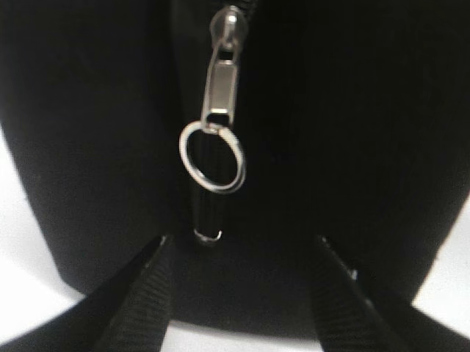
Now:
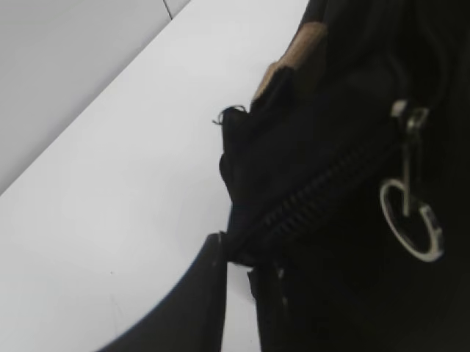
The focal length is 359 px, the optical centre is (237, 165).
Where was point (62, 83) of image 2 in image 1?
out of view
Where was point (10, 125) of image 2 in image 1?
out of view
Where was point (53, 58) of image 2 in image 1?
out of view
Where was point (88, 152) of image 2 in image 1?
out of view
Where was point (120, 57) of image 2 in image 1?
out of view
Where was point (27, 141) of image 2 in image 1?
out of view
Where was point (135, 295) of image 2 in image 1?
out of view
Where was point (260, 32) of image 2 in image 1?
out of view
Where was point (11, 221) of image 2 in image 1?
out of view
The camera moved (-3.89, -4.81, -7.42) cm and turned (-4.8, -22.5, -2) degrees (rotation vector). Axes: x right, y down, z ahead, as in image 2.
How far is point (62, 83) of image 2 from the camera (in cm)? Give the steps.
Same point in image 1: out of view, so can't triangulate
Depth by eye ~ 44.9 cm
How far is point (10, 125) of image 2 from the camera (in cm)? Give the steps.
Same point in image 1: out of view, so can't triangulate
Depth by eye ~ 42.6 cm
